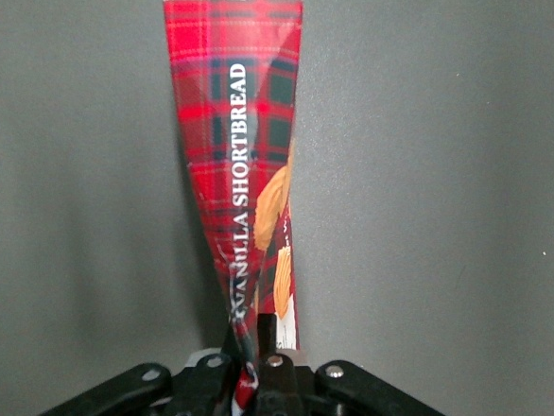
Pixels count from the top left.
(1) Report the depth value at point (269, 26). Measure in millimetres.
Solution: Around 105 millimetres.
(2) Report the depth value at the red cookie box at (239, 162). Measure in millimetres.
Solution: Around 105 millimetres.
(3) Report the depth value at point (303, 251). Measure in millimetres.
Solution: Around 223 millimetres.
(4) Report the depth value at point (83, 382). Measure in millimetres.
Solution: Around 215 millimetres.
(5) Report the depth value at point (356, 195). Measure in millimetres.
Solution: Around 223 millimetres.
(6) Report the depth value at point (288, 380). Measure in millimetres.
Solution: Around 104 millimetres.
